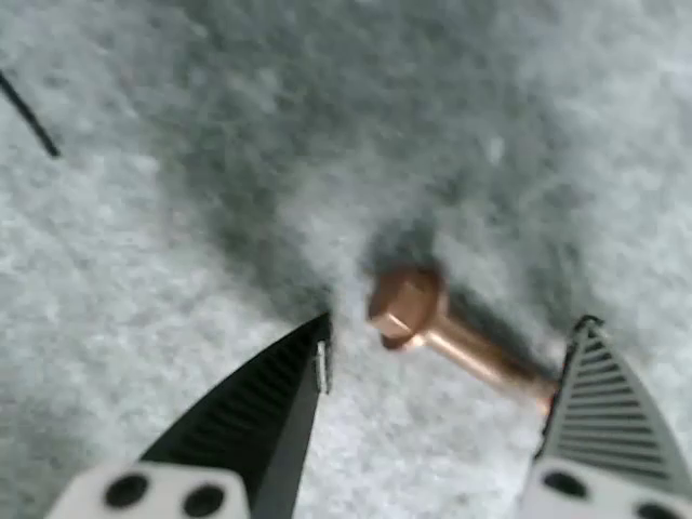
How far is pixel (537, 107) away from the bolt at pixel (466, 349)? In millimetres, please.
56 mm
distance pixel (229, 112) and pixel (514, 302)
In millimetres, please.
79 mm
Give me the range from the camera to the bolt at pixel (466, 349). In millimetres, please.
118 mm
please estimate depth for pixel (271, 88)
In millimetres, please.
103 mm
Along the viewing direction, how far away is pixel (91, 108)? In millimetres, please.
105 mm
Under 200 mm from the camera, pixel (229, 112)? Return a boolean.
true
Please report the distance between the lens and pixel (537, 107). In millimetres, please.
101 mm
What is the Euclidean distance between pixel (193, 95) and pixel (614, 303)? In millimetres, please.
109 mm
